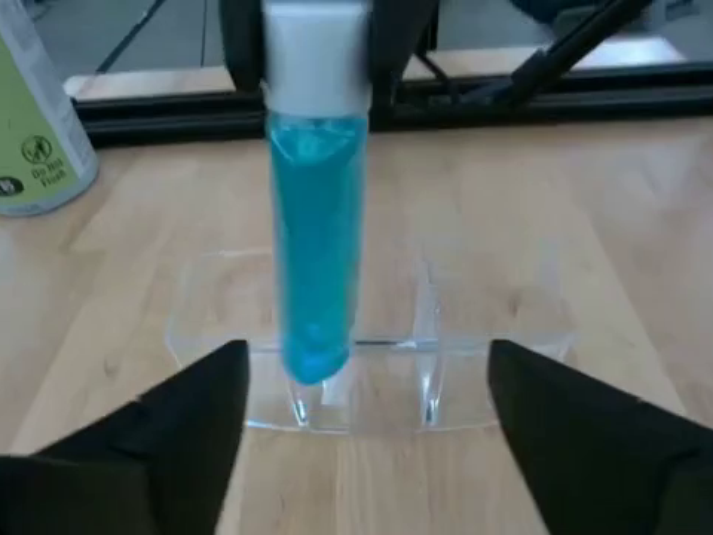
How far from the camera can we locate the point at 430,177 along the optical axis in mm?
417

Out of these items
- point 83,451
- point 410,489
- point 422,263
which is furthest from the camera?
point 422,263

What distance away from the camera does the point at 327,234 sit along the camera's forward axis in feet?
0.35

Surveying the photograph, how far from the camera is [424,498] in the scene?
0.23 meters

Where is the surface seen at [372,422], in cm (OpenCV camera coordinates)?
(0.8, 8.5, 26.3)

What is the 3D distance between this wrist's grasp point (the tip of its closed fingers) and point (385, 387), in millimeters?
175

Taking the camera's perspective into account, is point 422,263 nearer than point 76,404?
No

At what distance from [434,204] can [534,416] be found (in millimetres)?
312

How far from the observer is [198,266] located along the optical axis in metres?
0.35

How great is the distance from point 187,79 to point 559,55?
1.304 feet

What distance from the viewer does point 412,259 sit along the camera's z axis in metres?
0.35

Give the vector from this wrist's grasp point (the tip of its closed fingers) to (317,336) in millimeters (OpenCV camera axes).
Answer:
(-13, -2, 16)

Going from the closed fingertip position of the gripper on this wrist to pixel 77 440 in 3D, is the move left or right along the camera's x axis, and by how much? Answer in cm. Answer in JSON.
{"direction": "left", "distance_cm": 3.9}

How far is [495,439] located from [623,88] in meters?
0.39

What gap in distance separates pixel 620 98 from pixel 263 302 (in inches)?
14.81

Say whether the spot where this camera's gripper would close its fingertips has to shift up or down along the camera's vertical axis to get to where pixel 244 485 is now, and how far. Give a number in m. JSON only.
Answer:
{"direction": "down", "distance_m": 0.091}

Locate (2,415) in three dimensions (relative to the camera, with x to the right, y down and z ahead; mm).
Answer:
(-212, 88, 270)

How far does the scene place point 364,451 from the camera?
25.2 centimetres

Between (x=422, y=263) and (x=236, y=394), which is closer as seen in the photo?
(x=236, y=394)

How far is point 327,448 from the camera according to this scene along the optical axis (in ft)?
0.83

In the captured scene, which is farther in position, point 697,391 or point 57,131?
point 57,131

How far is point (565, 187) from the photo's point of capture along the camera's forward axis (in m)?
0.40

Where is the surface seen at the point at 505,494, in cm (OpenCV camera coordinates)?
(7.2, 11.0, 23.5)

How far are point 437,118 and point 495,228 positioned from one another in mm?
146

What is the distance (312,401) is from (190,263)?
5.97 inches

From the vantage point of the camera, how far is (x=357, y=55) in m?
0.09

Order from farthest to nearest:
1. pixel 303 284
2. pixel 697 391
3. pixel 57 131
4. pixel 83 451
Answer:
pixel 57 131
pixel 697 391
pixel 303 284
pixel 83 451
